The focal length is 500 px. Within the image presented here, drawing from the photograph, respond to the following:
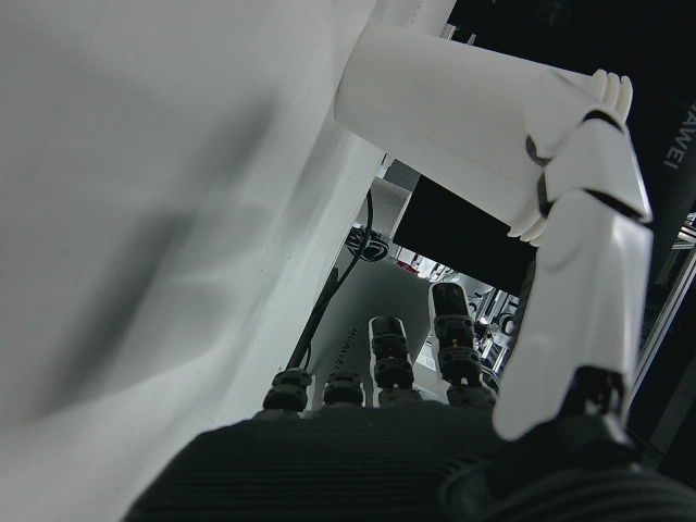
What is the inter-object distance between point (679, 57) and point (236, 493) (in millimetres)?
702

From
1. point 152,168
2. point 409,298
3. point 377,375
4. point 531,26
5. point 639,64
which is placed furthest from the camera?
point 409,298

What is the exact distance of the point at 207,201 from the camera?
159mm

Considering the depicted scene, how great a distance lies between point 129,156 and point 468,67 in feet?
0.52

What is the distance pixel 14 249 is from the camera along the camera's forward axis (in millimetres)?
93

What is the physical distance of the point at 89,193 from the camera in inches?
4.15

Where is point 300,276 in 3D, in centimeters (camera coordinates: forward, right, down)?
(34.6, -3.3, 0.8)

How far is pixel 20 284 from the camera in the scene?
0.10m

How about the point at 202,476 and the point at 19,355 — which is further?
the point at 19,355

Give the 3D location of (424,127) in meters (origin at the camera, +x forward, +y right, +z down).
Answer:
(0.226, 0.034, -0.061)

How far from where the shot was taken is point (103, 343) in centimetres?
13.8

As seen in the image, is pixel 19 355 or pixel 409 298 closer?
pixel 19 355

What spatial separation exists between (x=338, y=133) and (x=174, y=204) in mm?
146

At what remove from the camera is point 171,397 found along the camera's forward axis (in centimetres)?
20.8

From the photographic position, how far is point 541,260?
0.09 m

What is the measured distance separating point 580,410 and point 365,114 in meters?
0.19

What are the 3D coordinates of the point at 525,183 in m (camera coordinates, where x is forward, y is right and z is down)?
(0.215, 0.075, -0.035)

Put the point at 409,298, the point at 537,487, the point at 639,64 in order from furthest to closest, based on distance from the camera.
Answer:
the point at 409,298, the point at 639,64, the point at 537,487

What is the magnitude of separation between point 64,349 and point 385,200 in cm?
67.8

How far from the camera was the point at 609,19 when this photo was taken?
1.953 feet

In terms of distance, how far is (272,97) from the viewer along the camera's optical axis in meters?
0.17

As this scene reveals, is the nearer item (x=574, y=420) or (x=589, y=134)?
(x=574, y=420)

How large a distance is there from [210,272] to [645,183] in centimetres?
58.4
